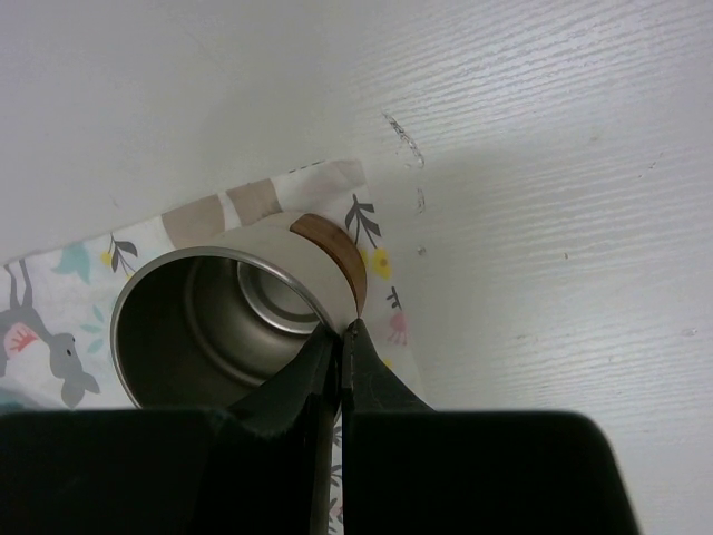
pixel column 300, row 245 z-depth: 16 cm.
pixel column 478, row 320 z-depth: 20 cm.
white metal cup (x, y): column 224, row 313
